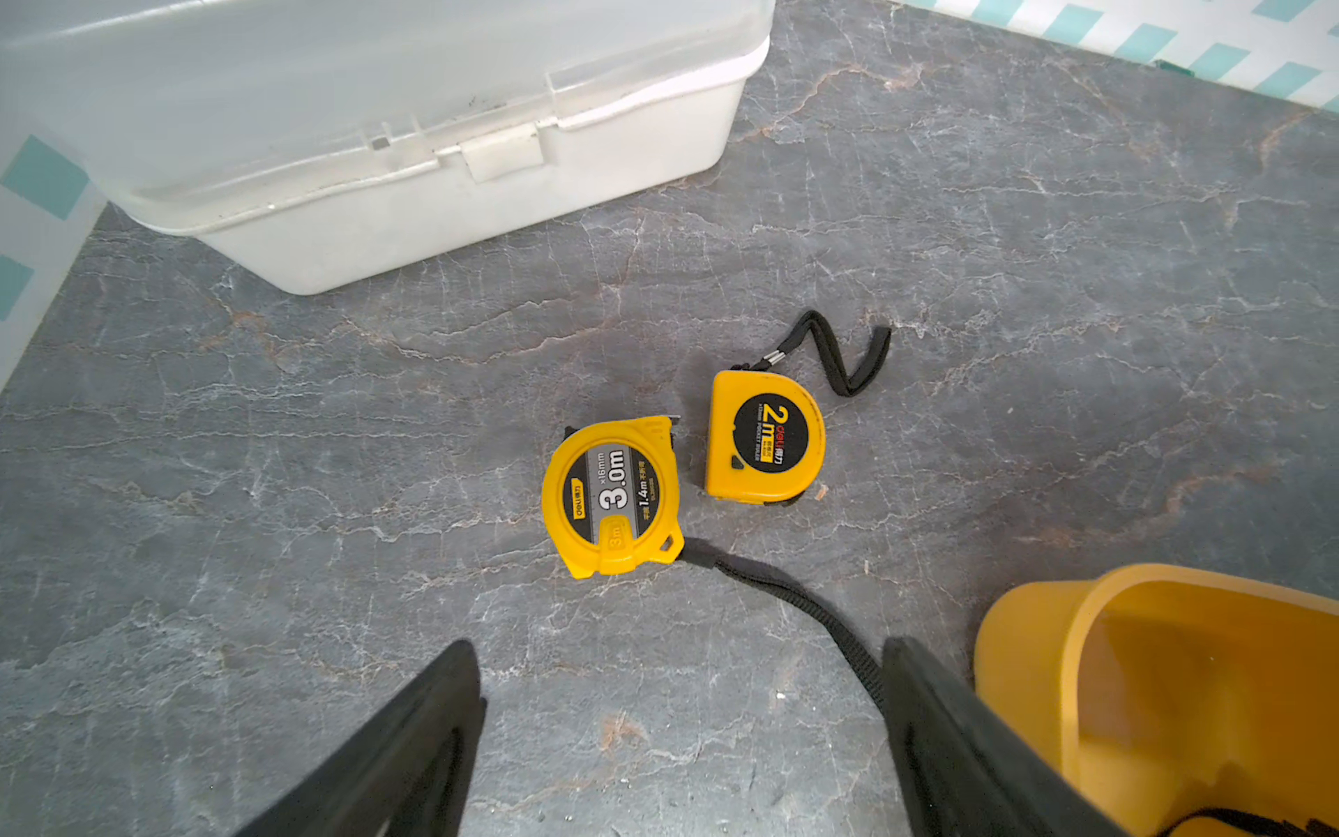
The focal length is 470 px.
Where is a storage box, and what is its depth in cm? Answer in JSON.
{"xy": [341, 137], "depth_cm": 16.6}
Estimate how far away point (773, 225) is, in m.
0.272
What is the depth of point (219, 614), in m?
0.197
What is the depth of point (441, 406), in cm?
22.8
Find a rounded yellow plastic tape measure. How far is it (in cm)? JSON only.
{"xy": [611, 478], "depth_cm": 19.7}
